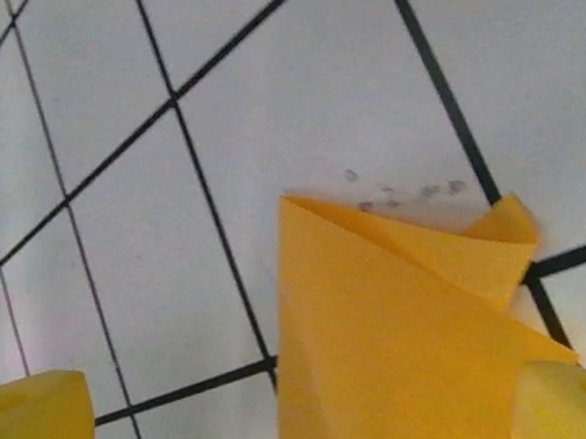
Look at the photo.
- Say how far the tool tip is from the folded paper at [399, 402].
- 95mm.
